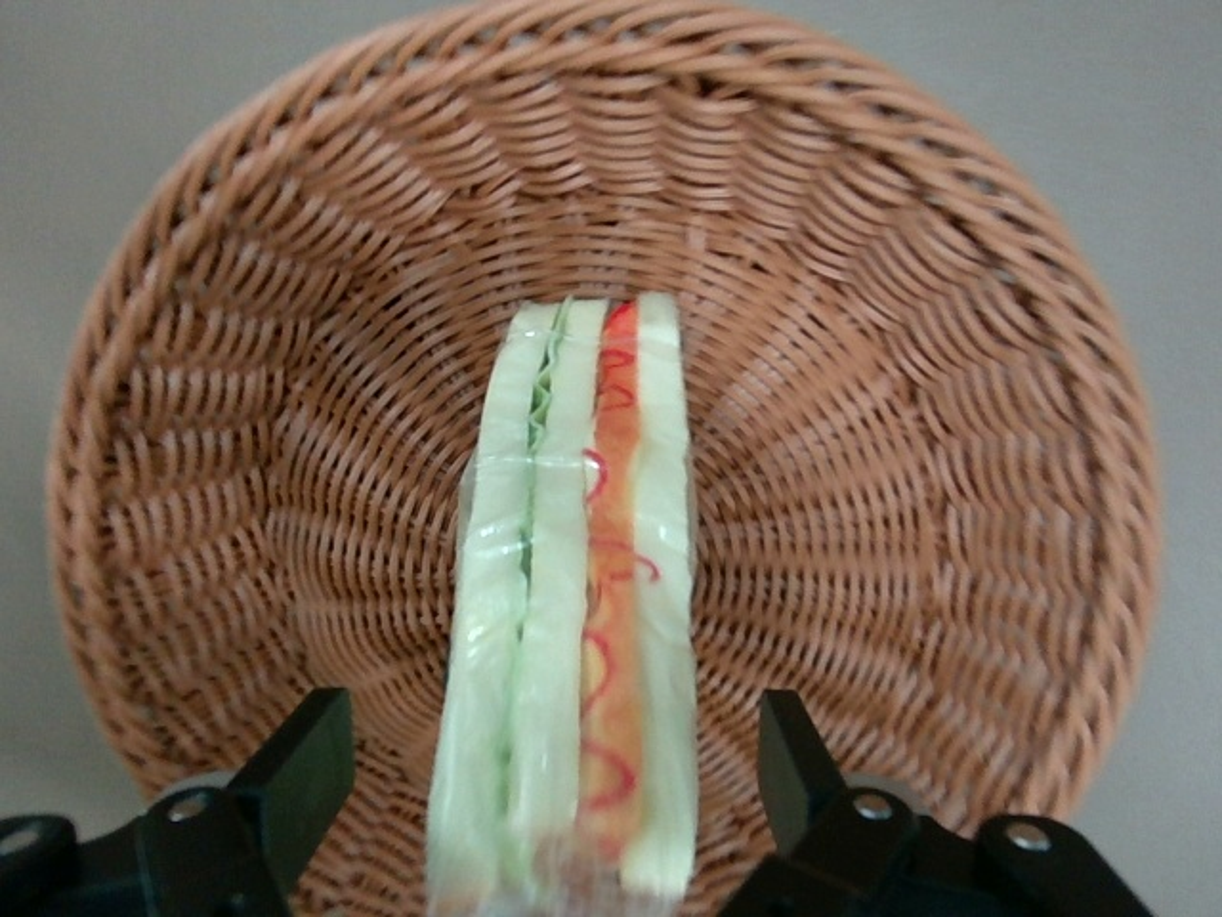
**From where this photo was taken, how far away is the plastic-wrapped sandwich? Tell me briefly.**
Roughly 13.1cm.

